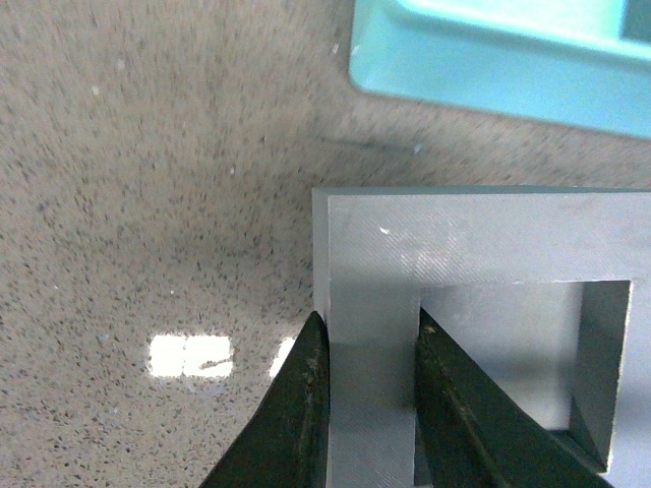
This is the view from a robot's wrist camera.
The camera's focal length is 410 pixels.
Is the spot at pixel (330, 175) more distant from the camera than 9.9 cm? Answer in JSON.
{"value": true}
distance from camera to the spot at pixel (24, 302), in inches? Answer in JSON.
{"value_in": 8.4}
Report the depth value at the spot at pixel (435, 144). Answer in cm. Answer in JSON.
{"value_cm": 25.5}
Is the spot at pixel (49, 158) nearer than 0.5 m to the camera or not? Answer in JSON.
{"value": true}
